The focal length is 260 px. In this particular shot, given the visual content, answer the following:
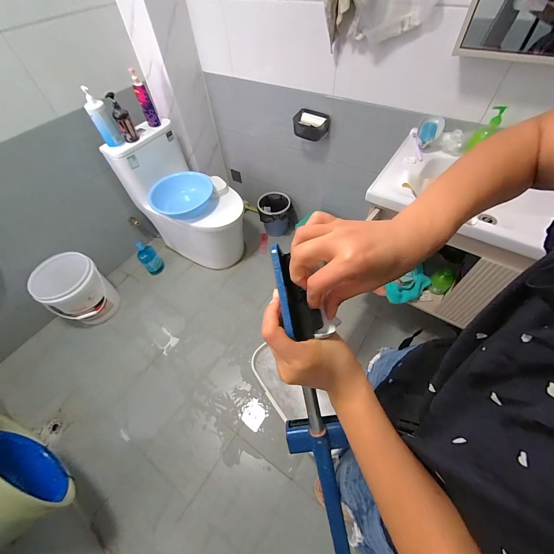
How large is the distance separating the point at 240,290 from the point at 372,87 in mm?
1126

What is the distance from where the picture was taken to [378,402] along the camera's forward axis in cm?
27.1

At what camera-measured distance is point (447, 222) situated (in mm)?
253

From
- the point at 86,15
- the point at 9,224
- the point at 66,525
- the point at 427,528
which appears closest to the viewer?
the point at 427,528

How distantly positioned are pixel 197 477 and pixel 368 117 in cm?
161.5

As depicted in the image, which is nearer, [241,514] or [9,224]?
[241,514]

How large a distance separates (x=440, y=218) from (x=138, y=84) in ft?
4.711

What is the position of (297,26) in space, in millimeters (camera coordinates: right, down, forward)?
(85, -1054, 1090)

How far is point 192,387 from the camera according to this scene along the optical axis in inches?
47.88

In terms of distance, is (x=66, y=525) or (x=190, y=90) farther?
(x=190, y=90)

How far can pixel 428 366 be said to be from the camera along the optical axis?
39.4cm

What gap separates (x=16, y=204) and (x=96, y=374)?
866 millimetres

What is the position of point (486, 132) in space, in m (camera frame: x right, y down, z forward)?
(0.693, -0.479, 0.858)

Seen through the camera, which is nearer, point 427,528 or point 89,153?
point 427,528

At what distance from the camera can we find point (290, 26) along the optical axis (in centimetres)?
110.3

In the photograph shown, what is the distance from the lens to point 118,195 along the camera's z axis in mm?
1439

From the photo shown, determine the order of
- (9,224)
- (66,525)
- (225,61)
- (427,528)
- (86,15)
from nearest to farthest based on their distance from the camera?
(427,528) → (66,525) → (86,15) → (9,224) → (225,61)

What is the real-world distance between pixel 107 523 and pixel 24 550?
0.275 meters

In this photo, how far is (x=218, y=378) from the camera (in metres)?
1.240

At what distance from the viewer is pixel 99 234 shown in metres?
1.471

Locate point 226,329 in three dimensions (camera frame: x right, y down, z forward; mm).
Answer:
(-266, 275, 1363)

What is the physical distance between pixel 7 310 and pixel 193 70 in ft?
4.883

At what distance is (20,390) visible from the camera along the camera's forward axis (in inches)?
46.69
